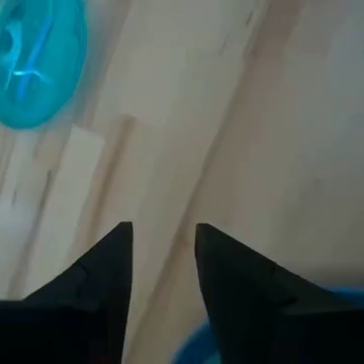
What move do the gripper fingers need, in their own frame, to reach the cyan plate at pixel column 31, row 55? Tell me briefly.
The move is 12.0 cm left, 6.7 cm up and 25.5 cm forward.
